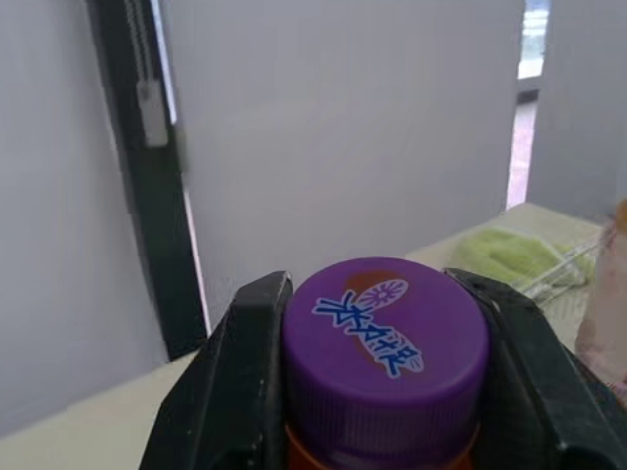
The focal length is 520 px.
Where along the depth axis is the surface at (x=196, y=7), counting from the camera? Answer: Approximately 22.6 in
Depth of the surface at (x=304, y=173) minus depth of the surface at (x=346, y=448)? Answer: Approximately 27.2 in
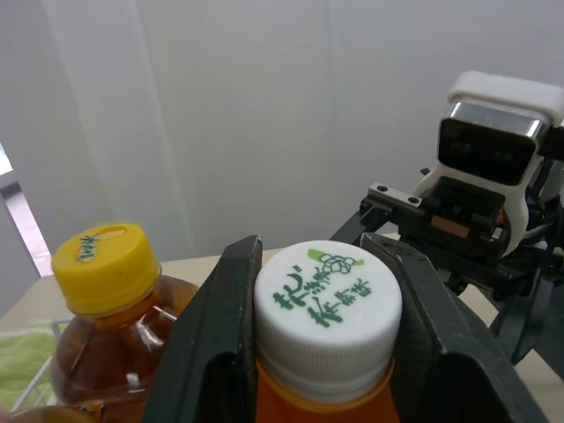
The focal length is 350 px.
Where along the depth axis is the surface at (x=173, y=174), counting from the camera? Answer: Approximately 30.7 in
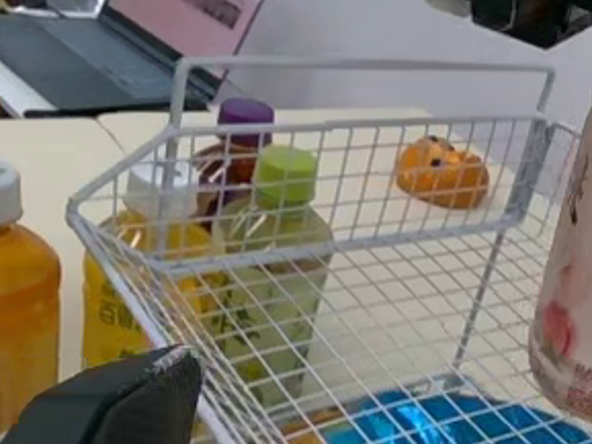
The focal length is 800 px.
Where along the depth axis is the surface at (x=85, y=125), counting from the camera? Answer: Approximately 29.8 in
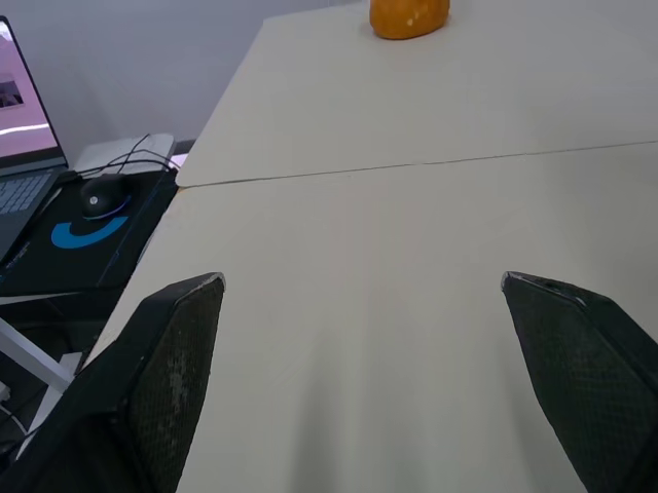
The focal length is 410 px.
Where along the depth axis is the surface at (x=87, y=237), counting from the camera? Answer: Approximately 18.6 in
